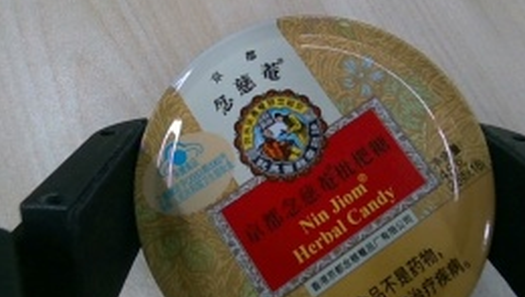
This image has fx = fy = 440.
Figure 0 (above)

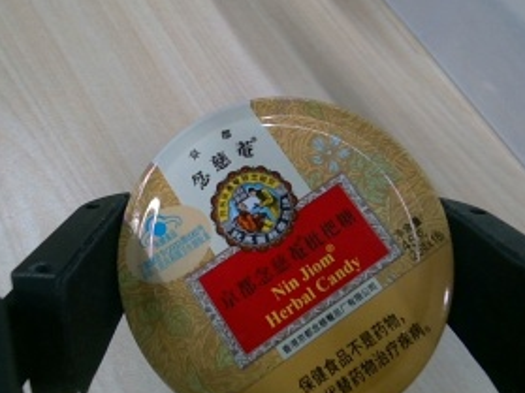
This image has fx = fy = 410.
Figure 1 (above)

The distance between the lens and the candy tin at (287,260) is 72 mm.
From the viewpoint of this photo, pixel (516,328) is 70 mm away.
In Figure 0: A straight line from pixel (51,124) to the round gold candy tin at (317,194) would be 77 mm long.
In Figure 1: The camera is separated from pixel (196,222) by 73 mm.
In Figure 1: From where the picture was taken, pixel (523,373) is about 69 mm away.
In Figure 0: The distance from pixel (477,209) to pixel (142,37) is 89 mm.
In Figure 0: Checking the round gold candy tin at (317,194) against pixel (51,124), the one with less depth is the round gold candy tin at (317,194).
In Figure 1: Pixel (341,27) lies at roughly 171 mm from the camera.
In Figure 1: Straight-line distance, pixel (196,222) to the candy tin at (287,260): 17 mm.
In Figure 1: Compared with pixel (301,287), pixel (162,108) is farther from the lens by 87 mm.
